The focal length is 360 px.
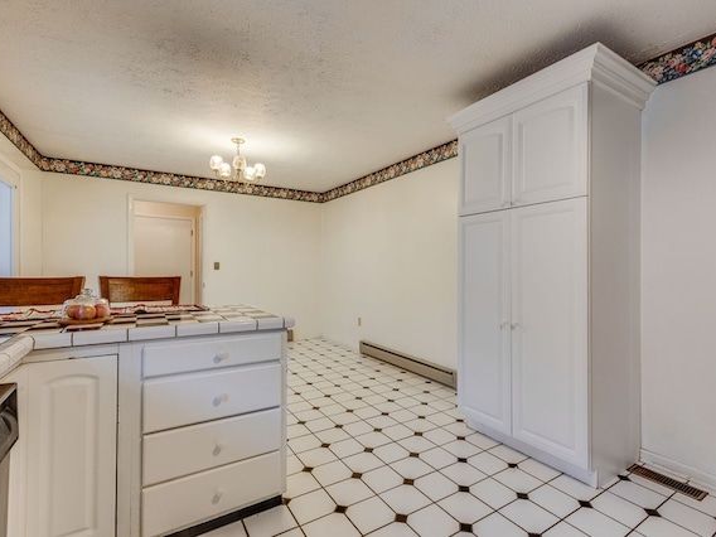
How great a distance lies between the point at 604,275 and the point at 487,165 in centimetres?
97

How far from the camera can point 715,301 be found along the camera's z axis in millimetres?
1806

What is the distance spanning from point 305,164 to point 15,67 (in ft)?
7.94

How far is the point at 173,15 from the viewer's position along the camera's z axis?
1773 millimetres

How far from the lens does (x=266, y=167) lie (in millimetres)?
4291

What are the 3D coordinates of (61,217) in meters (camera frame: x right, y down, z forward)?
(-3.23, -0.56, 4.08)

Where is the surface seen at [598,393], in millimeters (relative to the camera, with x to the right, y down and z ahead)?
(1267, 660, 1862)

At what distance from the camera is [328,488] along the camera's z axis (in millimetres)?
1900

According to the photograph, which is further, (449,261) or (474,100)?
(449,261)

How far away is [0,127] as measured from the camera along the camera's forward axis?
2847 millimetres

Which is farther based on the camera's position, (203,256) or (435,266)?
(203,256)

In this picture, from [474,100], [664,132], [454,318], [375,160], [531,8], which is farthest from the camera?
[375,160]

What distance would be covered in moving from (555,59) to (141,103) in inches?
110

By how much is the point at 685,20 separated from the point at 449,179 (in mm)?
1907

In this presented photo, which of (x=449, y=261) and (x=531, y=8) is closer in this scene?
(x=531, y=8)

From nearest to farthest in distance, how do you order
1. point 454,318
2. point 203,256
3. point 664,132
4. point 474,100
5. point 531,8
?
1. point 531,8
2. point 664,132
3. point 474,100
4. point 454,318
5. point 203,256

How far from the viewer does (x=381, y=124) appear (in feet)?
9.84

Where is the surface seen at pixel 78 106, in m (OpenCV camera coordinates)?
(-2.05, -1.19, 2.75)

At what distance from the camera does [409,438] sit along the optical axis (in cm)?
244

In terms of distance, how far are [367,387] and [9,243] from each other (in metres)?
3.43

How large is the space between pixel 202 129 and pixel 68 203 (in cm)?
214

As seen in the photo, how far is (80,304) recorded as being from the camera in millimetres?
1546

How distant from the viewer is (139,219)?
19.2 feet
